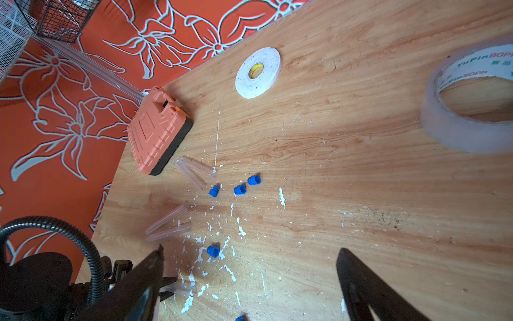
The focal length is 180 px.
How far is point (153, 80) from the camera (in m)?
0.813
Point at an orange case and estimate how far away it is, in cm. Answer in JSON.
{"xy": [161, 124], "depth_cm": 50.5}
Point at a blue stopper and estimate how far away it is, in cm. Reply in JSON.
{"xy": [253, 181], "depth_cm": 31.5}
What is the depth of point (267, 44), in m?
0.450
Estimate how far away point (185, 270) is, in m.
0.350
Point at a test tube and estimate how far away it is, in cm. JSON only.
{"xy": [184, 206], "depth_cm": 40.2}
